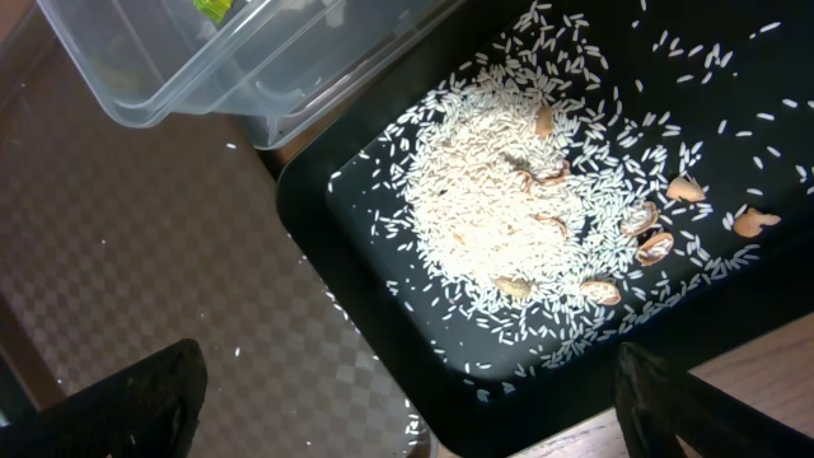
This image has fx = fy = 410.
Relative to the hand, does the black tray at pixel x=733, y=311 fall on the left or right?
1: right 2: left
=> 1: right
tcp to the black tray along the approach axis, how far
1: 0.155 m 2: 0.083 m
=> 2: 0.083 m
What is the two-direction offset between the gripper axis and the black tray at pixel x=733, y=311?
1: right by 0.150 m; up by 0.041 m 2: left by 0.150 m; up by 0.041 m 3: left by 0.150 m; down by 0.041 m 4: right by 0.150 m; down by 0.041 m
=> 4: right by 0.150 m; down by 0.041 m
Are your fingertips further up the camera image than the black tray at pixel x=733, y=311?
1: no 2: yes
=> 1: no
